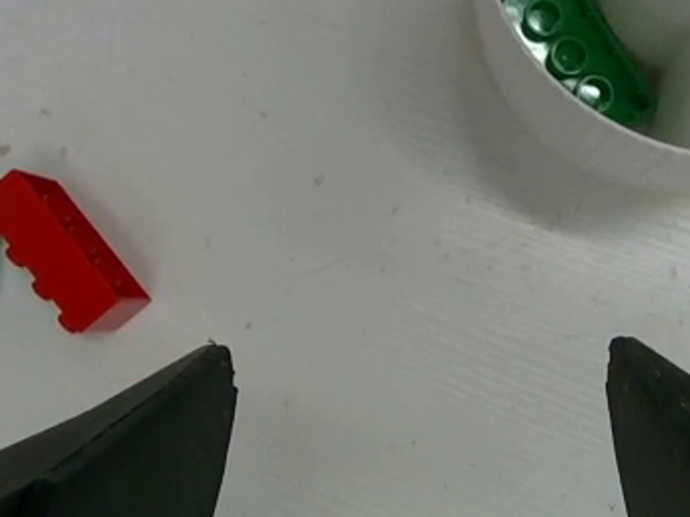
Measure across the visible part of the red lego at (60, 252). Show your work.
Actual size ~ 2.9 cm
Opposite edges: (32, 275), (93, 226)
Size in pixels = sqrt((93 - 32)**2 + (275 - 226)**2) = 78 px
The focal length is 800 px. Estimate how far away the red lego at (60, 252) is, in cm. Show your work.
Distance from the camera = focal length * actual size / size in pixels = 800 * 2.9 / 78 = 29.7 cm
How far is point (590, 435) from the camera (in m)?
0.310
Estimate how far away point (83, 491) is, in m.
0.088
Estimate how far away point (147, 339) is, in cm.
31.4
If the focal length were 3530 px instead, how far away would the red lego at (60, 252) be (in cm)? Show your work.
Distance from the camera = focal length * actual size / size in pixels = 3530 * 2.9 / 78 = 131.2 cm
